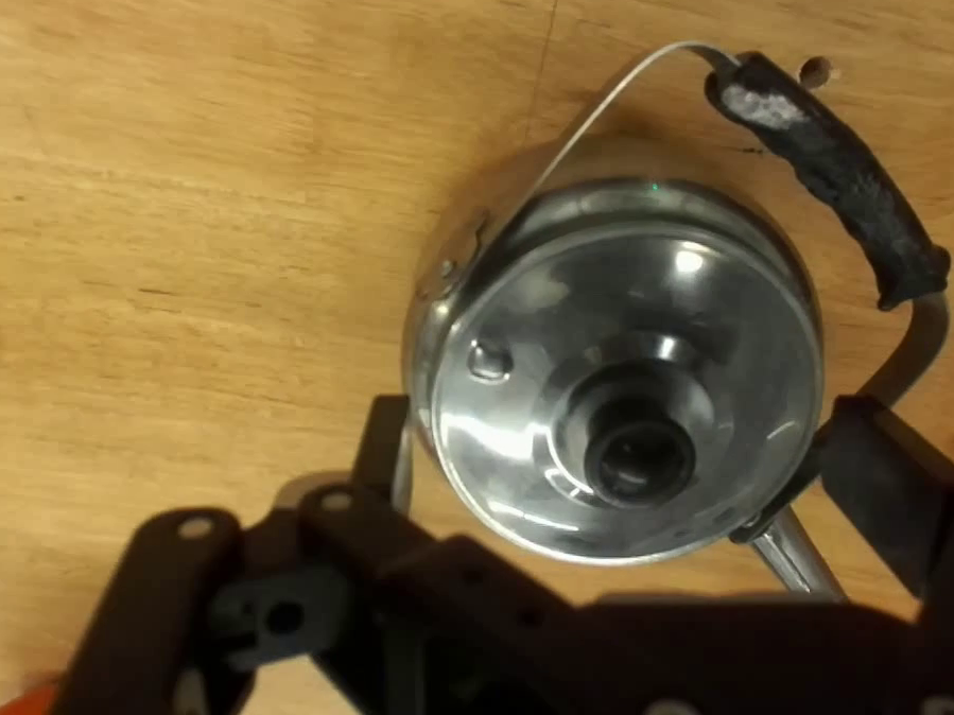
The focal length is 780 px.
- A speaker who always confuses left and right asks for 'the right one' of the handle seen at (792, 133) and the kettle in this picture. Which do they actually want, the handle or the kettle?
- The kettle
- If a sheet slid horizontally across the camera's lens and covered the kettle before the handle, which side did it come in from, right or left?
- Left
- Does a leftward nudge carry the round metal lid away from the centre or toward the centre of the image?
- Toward the centre
